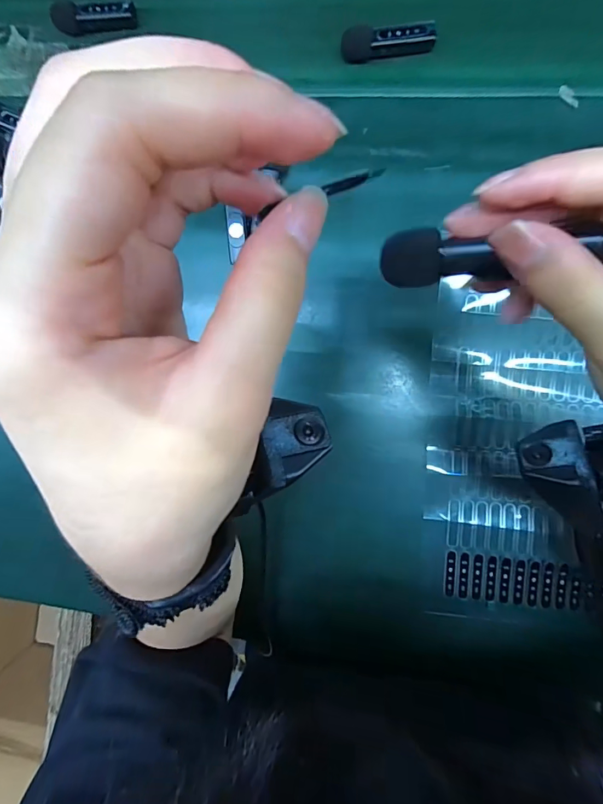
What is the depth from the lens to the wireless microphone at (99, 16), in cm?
32.4
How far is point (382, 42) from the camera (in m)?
0.29
